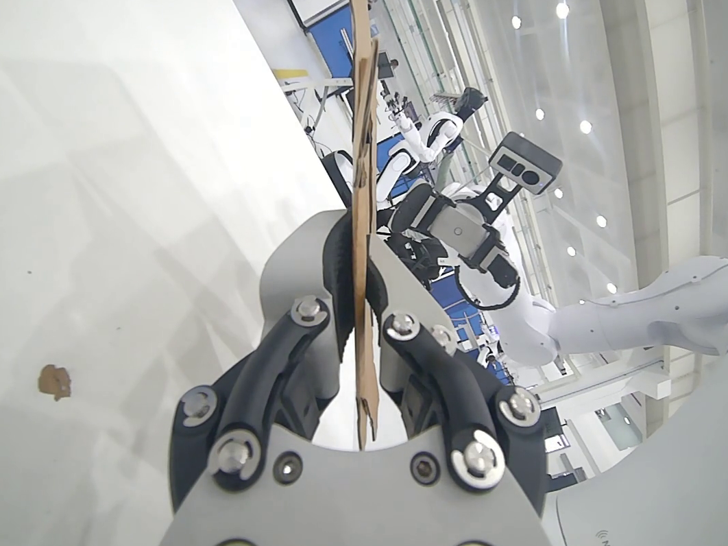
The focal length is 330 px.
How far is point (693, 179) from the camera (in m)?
3.893
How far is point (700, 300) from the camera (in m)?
0.406
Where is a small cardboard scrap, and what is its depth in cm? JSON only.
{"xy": [55, 381], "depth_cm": 11.7}
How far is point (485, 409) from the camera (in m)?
0.069
